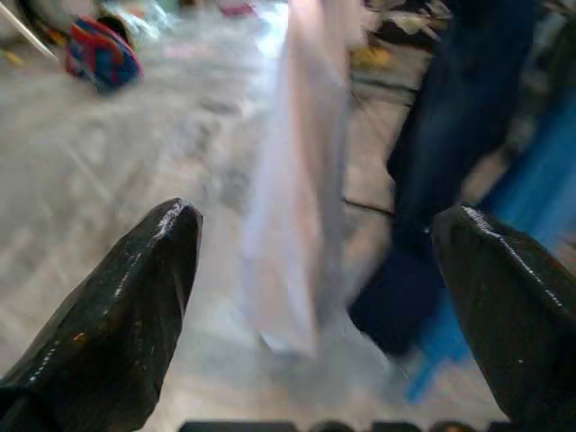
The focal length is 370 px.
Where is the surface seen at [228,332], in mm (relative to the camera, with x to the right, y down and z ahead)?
(-139, 276, 831)

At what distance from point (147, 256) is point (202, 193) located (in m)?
1.091

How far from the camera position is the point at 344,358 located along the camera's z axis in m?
0.806

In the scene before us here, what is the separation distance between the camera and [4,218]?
1042 mm

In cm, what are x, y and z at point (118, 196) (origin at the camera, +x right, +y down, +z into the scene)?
(-52.4, -4.6, 111.2)

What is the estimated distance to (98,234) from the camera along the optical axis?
3.300ft

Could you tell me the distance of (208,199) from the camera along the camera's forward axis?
1116 mm

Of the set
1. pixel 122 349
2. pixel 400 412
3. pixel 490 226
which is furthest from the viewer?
pixel 400 412

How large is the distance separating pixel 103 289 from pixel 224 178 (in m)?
1.141

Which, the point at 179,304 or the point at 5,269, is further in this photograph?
the point at 5,269

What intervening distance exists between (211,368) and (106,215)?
1.849 ft

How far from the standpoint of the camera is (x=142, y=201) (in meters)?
1.102

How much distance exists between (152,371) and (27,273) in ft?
3.501

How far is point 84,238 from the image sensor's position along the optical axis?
3.264 feet

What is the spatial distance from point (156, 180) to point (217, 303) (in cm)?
50.5

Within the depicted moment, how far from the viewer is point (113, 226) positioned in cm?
102.8

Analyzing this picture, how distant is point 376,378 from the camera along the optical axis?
0.782 m

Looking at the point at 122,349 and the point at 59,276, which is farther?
the point at 59,276

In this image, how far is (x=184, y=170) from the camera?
1.206 metres

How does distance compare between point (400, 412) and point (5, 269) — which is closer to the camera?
point (400, 412)

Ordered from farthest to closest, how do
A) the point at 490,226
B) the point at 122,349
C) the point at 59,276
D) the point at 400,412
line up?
the point at 59,276 → the point at 400,412 → the point at 490,226 → the point at 122,349

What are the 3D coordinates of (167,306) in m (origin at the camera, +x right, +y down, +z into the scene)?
(-0.025, 0.020, 0.075)
